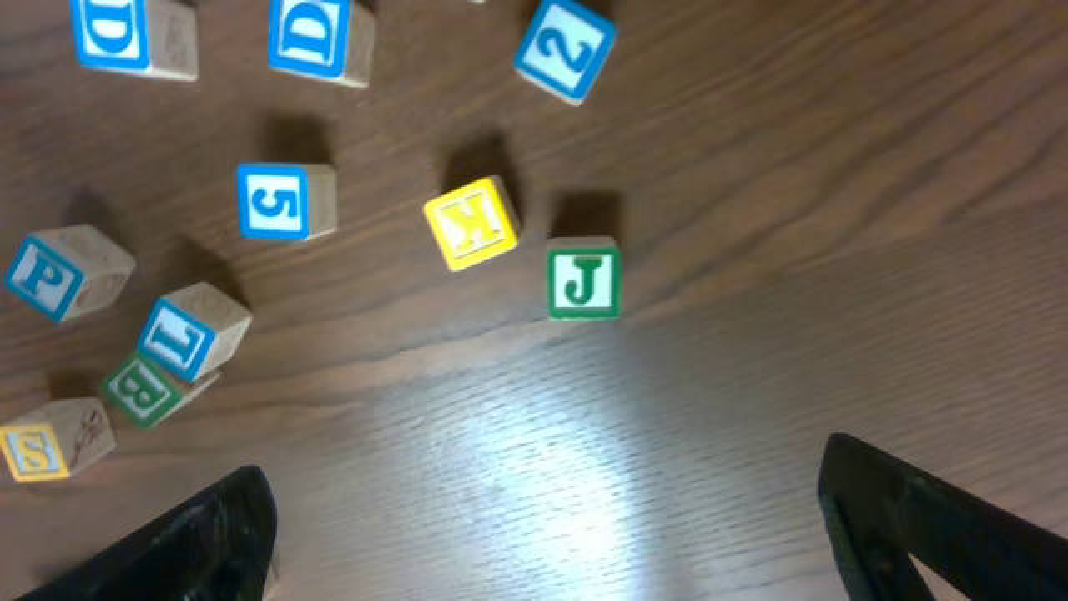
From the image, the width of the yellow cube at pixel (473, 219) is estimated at 3.3 cm.
